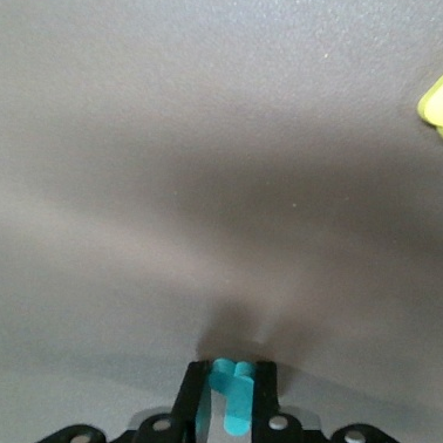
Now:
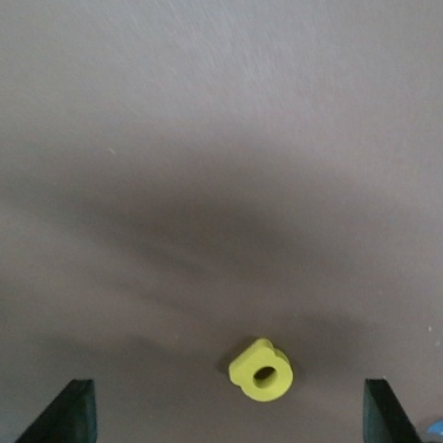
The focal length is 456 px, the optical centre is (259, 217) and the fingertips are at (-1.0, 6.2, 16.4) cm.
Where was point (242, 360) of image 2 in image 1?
[442, 81]
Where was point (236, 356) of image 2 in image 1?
[433, 82]
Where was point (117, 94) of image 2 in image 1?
out of view
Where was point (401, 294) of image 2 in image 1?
out of view
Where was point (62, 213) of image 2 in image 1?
out of view
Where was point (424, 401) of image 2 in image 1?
out of view
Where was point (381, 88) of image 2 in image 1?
out of view
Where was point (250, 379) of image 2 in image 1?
out of view
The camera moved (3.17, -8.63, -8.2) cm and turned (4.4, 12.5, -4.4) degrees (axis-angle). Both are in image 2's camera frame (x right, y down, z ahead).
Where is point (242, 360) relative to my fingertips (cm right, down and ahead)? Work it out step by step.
In image 1: (442, 81)
Lens distortion: small
With the camera's turn undone = (442, 81) rotated by (-4.4, -12.5, 4.4) degrees = (340, 135)
Disparity in y = 135 - 360 = -225 px
Pixels from centre = 135 - 217 = -82 px
Depth = (focal length * move down - pixels from centre * move ahead) / disparity = (456 * (-8.63) - (-82) * (-8.2)) / (-225) = (-3935.28 - 672.4) / (-225) = -4607.68 / (-225) = 20.5 cm
Right of the camera = (x - centre x) * depth / focal length = (242 - 259) * 20.5 / 456 = -0.8 cm
Down from the camera = (y - centre y) * depth / focal length = (360 - 217) * 20.5 / 456 = 6.4 cm
From the fingertips = (right, down, depth) - fingertips = (-0.8, 6.4, 20.5) - (-1.0, 6.2, 16.4) = (0.2, 0.2, 4.1) cm
Between the fingers? no
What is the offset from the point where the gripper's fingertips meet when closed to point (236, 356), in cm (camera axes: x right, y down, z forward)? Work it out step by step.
In image 1: (433, 82)
Lens distortion: small
With the camera's turn undone = (433, 82) rotated by (-4.4, -12.5, 4.4) degrees = (332, 135)
Disparity in y = 135 - 356 = -221 px
Pixels from centre = 135 - 217 = -82 px
Depth = (focal length * move down - pixels from centre * move ahead) / disparity = (456 * (-8.63) - (-82) * (-8.2)) / (-221) = (-3935.28 - 672.4) / (-221) = -4607.68 / (-221) = 20.8 cm
Right of the camera = (x - centre x) * depth / focal length = (236 - 259) * 20.8 / 456 = -1.0 cm
Down from the camera = (y - centre y) * depth / focal length = (356 - 217) * 20.8 / 456 = 6.3 cm
From the fingertips = (right, down, depth) - fingertips = (-1.0, 6.3, 20.8) - (-1.0, 6.2, 16.4) = (0.0, 0.1, 4.4) cm
Between the fingers? no
